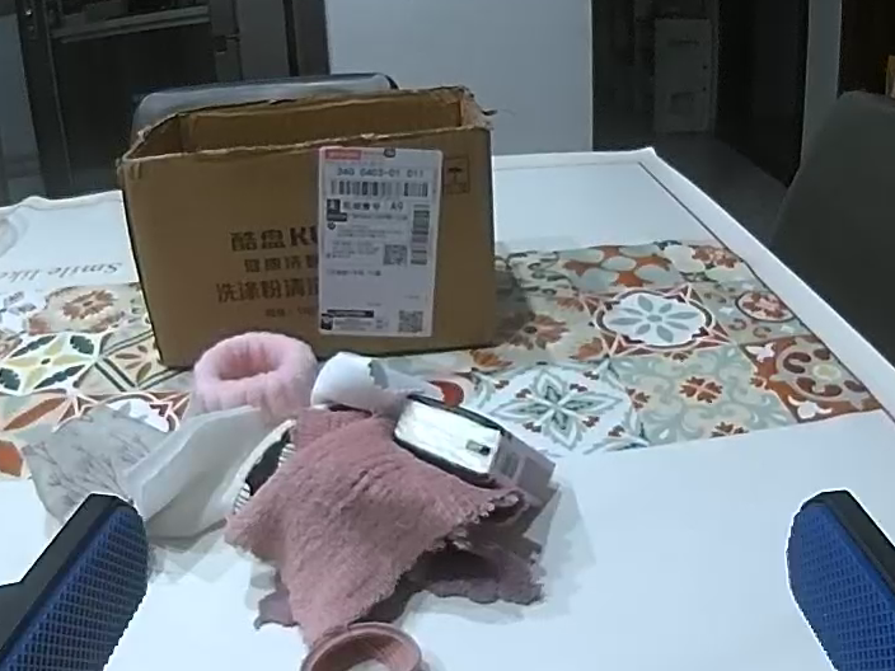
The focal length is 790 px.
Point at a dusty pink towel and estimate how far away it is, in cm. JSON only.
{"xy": [351, 508], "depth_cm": 30.9}
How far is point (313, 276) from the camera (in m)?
0.485
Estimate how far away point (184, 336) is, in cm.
49.5
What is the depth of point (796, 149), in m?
2.945
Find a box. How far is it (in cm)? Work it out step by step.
Pixel: (295, 216)
Edge pixels: (132, 240), (492, 214)
Size in the image = √((492 - 132)² + (240 - 214)²) = 361 px
Real size ≈ 22.8 cm
Depth = focal length · real size / size in the image = 790 · 22.8 / 361 = 49.9 cm
